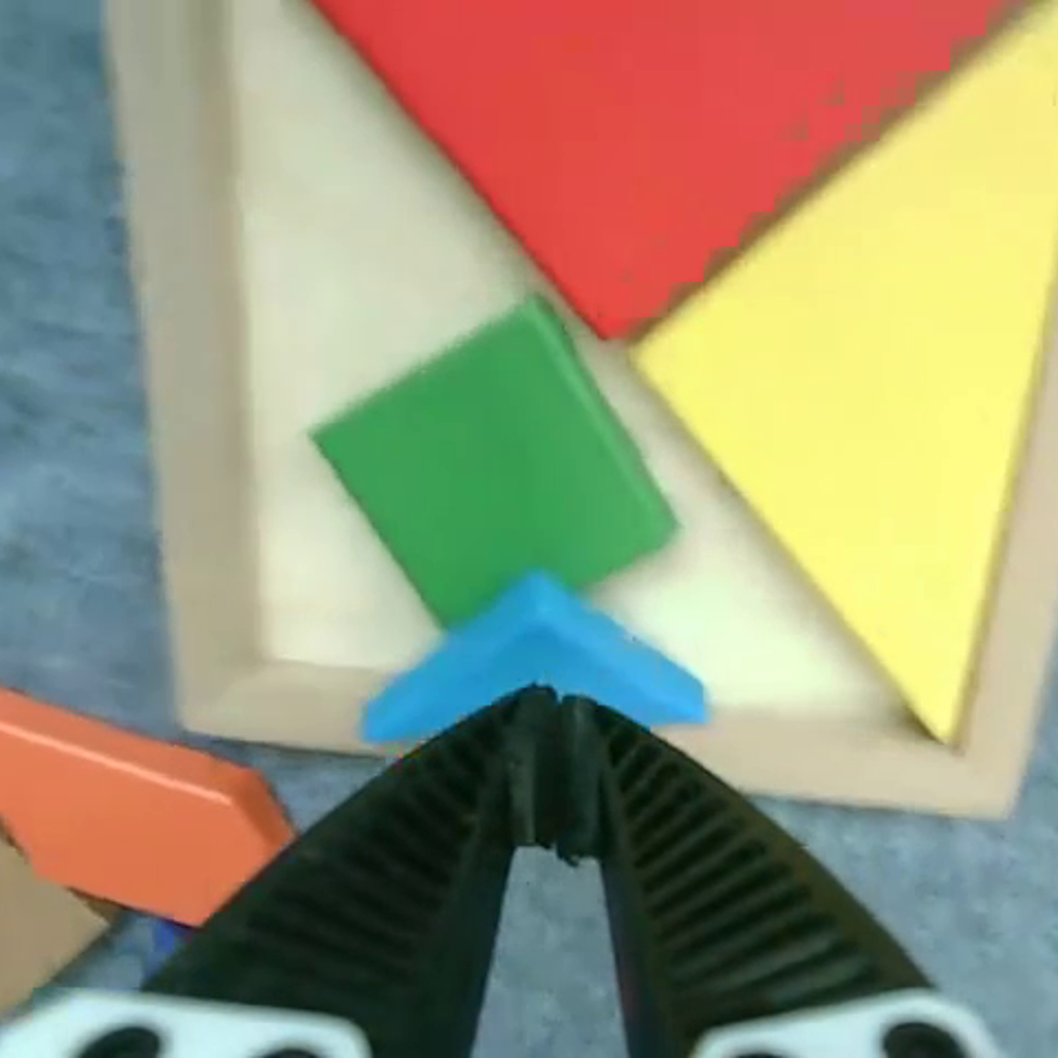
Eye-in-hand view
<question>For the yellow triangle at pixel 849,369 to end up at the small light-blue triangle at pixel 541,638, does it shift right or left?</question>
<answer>Left</answer>
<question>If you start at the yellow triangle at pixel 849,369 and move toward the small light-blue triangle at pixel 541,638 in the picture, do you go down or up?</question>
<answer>Down</answer>
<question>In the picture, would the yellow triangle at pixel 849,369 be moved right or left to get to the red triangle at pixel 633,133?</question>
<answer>Left</answer>
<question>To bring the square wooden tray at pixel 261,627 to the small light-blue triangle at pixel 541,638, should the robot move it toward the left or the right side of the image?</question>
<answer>Right</answer>
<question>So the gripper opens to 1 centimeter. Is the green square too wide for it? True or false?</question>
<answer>True</answer>
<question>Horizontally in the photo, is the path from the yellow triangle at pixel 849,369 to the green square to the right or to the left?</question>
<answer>Left</answer>
